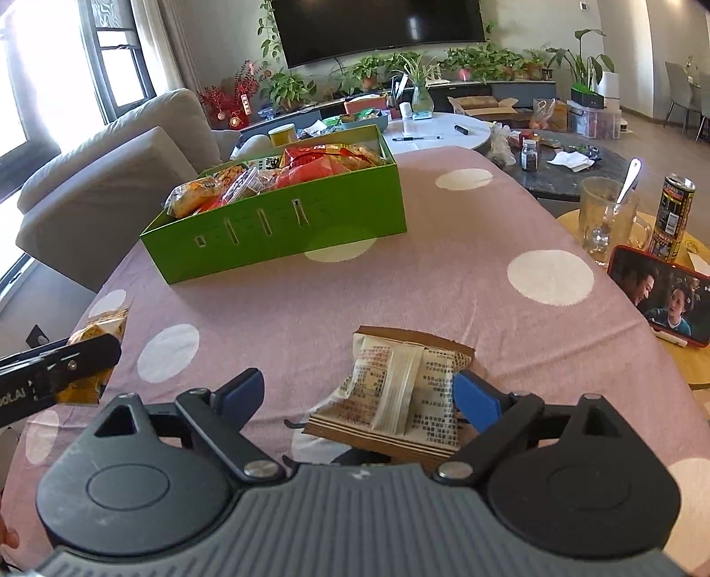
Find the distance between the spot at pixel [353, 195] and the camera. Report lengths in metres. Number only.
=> 0.276
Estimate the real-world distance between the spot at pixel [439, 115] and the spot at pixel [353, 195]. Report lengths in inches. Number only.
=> 42.7
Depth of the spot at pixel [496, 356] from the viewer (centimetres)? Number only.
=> 17.7
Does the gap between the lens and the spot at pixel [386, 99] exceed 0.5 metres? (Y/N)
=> Y
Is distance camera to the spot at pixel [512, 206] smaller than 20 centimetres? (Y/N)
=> N
